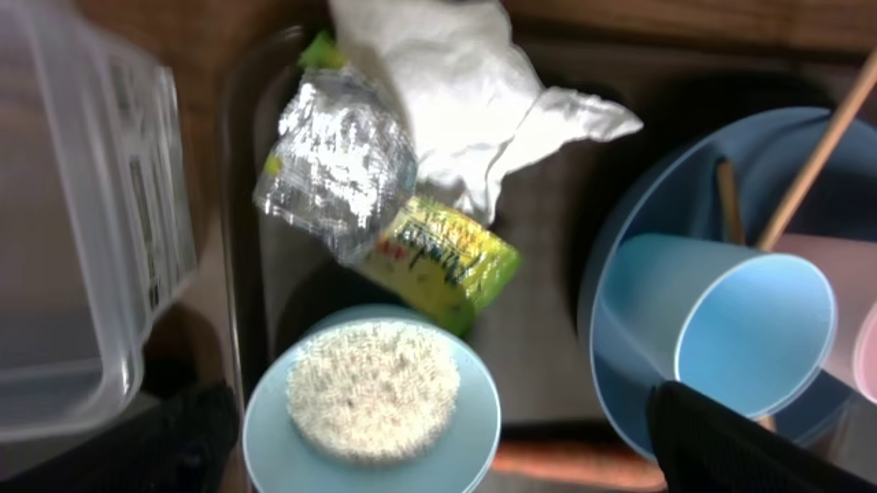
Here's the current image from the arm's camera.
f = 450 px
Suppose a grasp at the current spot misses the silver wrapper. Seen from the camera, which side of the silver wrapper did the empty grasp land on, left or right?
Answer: right
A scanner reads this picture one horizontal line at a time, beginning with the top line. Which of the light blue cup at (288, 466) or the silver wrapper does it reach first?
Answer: the silver wrapper
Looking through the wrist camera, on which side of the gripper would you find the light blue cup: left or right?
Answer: left
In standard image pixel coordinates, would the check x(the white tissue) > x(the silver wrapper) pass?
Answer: yes
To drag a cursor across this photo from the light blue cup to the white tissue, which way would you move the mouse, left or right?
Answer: right
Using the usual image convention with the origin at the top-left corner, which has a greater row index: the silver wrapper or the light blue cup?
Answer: the light blue cup
